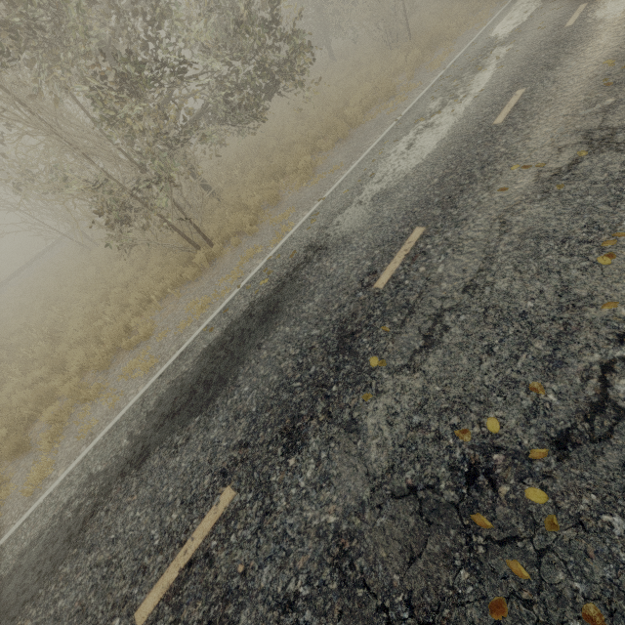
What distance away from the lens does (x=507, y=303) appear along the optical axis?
3.82 m

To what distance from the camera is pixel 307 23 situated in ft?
76.5

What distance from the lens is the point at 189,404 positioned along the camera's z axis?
208 inches

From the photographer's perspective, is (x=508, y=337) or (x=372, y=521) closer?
(x=372, y=521)

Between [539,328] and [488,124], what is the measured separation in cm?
565

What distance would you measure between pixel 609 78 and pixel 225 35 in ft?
40.6

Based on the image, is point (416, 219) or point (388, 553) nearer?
point (388, 553)

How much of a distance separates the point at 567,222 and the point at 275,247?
227 inches

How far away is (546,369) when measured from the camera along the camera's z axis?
3.16 meters

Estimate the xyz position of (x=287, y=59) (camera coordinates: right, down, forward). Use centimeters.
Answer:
(-83, -848, 1045)

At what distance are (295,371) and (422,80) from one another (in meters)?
13.1

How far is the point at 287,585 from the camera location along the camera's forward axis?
2.91 meters

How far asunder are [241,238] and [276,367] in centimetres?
612

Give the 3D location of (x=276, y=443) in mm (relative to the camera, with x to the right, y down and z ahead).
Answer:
(-451, 1661, 3951)

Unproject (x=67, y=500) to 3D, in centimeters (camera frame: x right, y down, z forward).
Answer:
(-403, 310, 515)

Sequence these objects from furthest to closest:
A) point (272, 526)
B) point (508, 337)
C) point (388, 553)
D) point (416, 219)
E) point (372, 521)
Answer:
1. point (416, 219)
2. point (508, 337)
3. point (272, 526)
4. point (372, 521)
5. point (388, 553)

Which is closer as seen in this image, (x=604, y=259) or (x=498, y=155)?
(x=604, y=259)

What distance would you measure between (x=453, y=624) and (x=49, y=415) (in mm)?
8389

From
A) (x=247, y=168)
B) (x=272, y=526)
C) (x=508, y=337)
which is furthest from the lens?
(x=247, y=168)

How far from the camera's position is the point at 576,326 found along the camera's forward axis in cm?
330

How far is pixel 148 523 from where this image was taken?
13.3 feet

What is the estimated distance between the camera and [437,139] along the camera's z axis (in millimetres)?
7570

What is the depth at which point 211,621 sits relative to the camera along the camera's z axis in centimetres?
299
